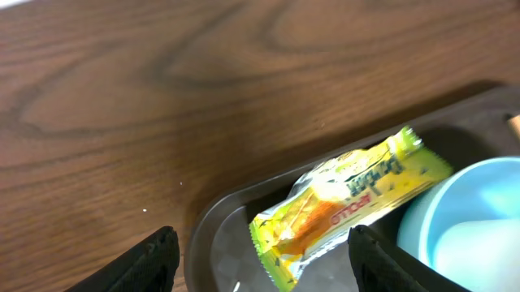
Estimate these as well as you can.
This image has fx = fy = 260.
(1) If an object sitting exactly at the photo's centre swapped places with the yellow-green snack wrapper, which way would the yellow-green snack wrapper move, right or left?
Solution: Left
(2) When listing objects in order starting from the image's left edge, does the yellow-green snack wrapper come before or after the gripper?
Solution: After
